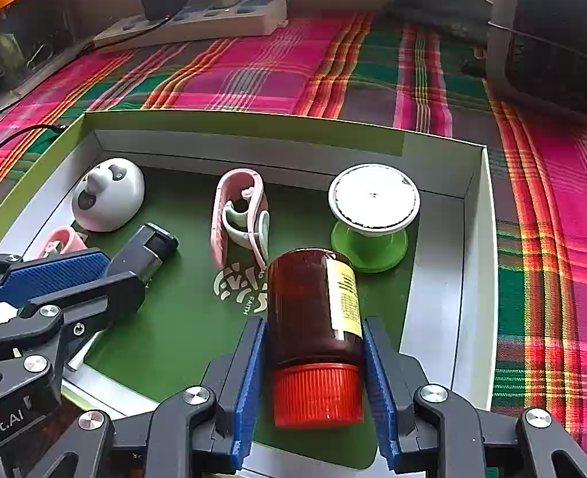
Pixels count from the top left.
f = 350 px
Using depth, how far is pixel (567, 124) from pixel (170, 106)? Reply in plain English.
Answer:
It's about 32.0 centimetres.
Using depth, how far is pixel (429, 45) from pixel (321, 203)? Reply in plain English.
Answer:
It's about 24.8 centimetres.
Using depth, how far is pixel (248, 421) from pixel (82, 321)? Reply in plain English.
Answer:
It's about 7.0 centimetres.
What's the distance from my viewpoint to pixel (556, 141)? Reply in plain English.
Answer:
Close to 19.7 centimetres.
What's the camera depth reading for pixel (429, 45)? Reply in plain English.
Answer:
Close to 29.6 centimetres.
